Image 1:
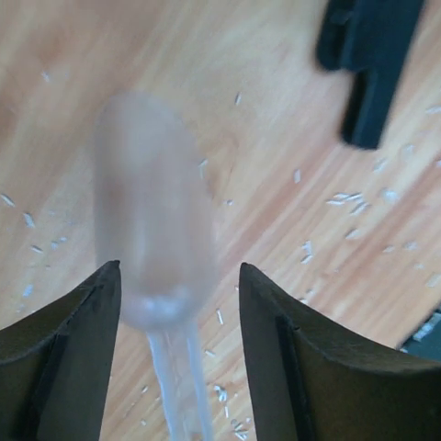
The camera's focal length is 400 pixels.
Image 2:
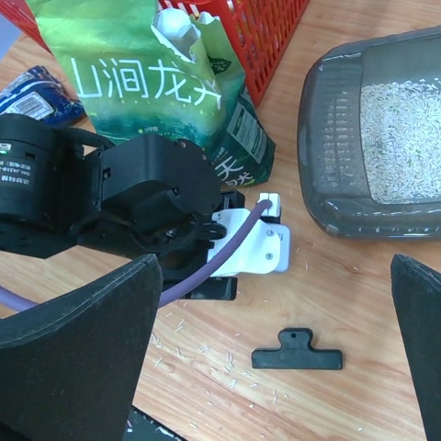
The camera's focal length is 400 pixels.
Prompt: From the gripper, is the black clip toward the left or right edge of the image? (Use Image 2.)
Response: right

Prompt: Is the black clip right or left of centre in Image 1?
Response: right

